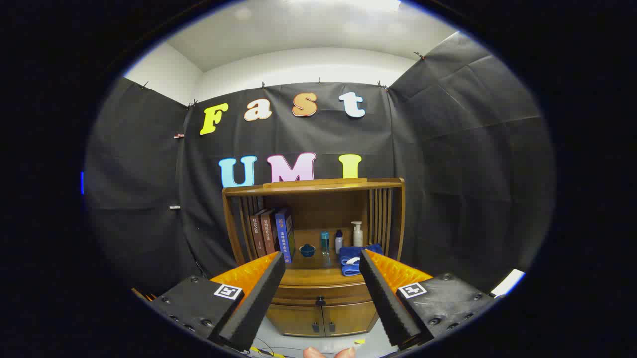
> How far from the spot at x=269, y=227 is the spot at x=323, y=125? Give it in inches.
34.2
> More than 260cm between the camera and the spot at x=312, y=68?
No.
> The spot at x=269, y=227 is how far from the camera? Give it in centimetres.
59.4
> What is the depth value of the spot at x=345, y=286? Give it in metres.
0.434
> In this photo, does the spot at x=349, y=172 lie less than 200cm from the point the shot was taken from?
Yes.
